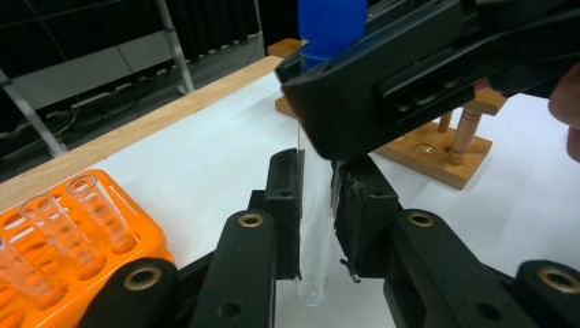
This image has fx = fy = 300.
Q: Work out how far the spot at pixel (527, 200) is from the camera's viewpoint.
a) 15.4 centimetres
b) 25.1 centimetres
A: b
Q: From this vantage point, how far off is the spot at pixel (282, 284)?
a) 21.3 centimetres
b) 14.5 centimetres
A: a
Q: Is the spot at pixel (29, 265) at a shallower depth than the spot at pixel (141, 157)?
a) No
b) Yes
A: b
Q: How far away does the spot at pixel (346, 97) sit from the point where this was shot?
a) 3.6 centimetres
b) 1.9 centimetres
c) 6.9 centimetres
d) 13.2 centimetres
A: c
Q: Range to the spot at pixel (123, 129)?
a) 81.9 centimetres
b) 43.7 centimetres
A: b
